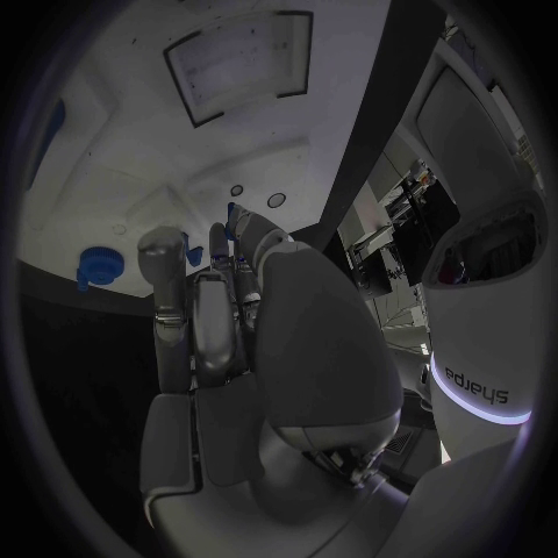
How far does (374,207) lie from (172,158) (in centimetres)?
172.5

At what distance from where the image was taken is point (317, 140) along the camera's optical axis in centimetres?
12.2

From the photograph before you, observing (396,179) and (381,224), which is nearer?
(396,179)

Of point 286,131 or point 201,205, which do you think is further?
point 201,205

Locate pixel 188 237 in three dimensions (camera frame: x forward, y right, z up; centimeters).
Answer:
(16.9, -10.3, 3.9)

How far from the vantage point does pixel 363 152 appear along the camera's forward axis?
0.498 feet

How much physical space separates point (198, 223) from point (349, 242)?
5.072ft

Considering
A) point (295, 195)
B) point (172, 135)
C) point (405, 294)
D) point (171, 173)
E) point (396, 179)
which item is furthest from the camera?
point (405, 294)

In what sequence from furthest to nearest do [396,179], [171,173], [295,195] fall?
[396,179] → [295,195] → [171,173]

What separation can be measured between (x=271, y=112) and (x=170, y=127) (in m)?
0.070

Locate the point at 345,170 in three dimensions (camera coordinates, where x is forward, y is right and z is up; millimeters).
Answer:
(175, 93, 114)

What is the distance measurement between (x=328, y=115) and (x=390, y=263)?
4263mm

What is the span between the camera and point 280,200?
0.587 ft

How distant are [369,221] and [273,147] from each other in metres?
1.517

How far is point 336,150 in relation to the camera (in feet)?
0.457

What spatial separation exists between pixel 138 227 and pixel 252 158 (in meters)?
0.127

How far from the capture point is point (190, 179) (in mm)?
112

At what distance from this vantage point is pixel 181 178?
10.7 cm

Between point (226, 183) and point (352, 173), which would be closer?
point (226, 183)

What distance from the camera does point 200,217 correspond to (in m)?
0.152

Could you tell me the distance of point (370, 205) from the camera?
131.6 cm

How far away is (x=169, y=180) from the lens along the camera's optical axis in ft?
0.337

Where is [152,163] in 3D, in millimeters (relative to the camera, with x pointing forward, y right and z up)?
(83, -90, 68)
